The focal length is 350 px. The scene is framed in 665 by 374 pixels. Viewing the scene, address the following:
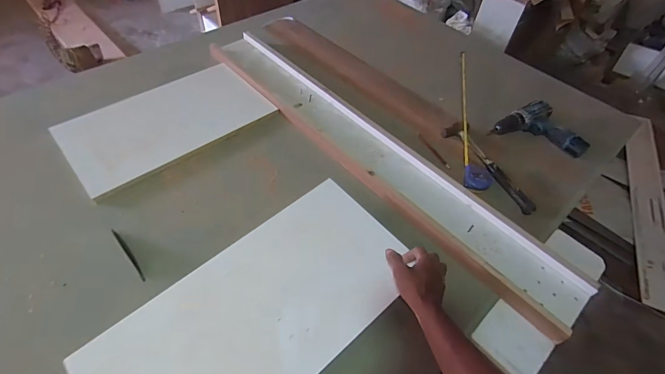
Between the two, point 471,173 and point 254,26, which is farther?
point 254,26

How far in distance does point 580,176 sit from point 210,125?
1.091 metres

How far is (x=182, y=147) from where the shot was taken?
108.8cm

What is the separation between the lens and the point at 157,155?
1017mm

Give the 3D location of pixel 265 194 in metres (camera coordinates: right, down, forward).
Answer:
(-0.161, 0.019, 0.848)

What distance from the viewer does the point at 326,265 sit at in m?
0.670

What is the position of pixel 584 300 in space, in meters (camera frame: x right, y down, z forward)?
(0.495, 0.223, 0.690)

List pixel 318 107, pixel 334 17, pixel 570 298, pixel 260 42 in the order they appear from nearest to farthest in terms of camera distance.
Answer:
pixel 570 298, pixel 318 107, pixel 260 42, pixel 334 17

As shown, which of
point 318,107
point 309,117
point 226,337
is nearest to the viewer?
point 226,337

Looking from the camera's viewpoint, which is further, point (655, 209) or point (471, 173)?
point (655, 209)

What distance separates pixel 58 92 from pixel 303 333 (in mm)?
963

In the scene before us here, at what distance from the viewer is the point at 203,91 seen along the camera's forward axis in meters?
1.099

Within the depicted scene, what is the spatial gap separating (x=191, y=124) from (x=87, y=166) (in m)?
0.331

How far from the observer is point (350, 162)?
2.873 feet

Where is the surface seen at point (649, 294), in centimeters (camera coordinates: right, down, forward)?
(129.7, 43.9, 143.8)

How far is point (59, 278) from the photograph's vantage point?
67.6 cm

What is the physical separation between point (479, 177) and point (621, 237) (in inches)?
48.96

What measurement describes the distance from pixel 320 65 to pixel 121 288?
917 millimetres

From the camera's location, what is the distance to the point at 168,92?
40.49 inches

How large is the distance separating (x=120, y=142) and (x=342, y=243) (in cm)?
67.5

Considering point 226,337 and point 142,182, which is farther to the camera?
point 142,182

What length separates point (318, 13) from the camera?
1.661 meters

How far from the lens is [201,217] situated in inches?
31.25
